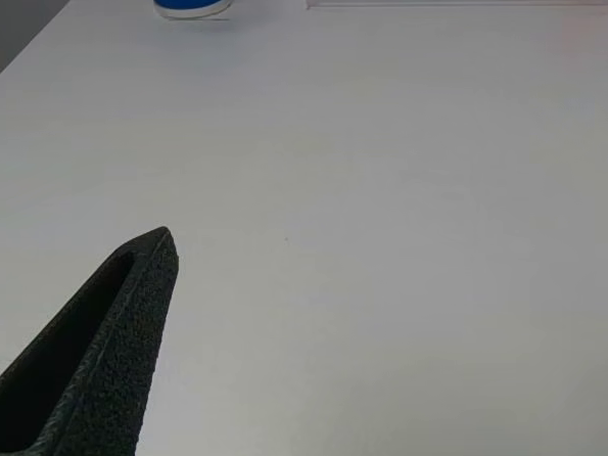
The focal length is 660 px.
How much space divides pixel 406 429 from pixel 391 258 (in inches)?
3.59

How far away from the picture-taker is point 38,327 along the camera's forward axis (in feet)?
0.97

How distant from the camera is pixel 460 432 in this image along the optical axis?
0.23 metres

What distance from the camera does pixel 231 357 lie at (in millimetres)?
273

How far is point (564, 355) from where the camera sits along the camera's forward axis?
25.1 cm

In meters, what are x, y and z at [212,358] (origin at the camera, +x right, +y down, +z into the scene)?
(-0.036, 0.053, 0.273)

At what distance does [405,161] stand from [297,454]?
0.18m

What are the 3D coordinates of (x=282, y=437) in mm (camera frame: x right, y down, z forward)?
(-7, 77, 241)

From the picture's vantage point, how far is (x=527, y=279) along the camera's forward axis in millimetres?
284

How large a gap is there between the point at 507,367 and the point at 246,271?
126mm

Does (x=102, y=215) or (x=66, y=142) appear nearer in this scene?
(x=102, y=215)

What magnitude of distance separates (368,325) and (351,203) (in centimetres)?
8.2

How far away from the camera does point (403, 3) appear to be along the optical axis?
52.0cm

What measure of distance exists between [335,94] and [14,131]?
195 mm

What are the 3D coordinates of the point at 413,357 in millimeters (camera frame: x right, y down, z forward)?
(44, 52, 260)

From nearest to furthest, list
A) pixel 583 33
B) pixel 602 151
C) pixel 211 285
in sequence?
pixel 211 285 → pixel 602 151 → pixel 583 33

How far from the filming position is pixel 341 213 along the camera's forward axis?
333mm

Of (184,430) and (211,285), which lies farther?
(211,285)

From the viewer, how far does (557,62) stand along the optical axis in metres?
0.43

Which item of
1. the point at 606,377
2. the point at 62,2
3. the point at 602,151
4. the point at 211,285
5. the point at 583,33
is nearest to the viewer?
the point at 606,377

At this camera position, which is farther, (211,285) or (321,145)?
(321,145)

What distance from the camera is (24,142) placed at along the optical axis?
1.357 feet
